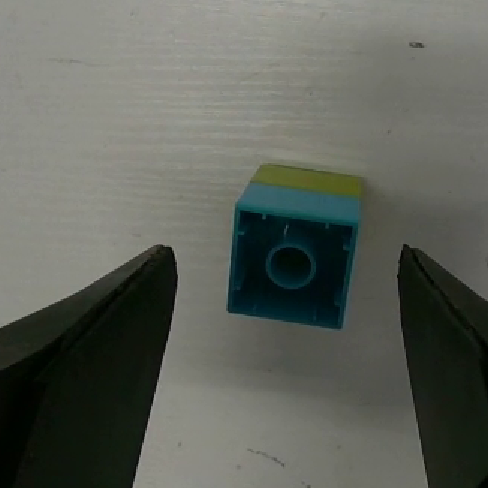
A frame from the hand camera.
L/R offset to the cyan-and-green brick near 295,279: 0.1 inches to the right
